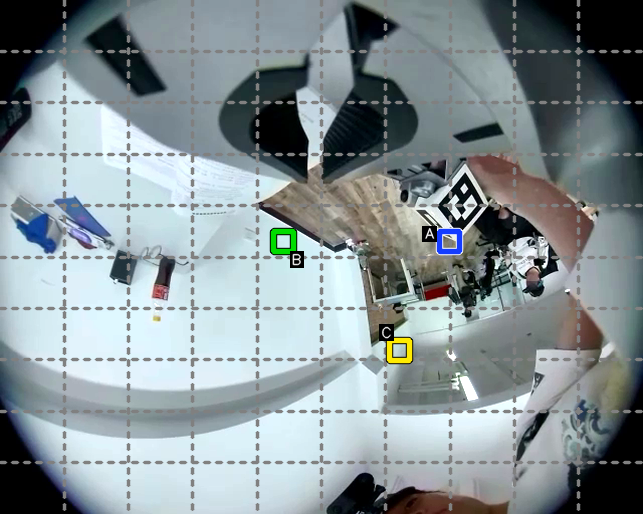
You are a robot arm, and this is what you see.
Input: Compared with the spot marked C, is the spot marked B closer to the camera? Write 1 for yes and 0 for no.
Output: 1
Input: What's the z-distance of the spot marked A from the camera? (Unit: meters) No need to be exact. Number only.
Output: 2.2
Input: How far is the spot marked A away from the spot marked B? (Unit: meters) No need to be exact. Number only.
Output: 2.8
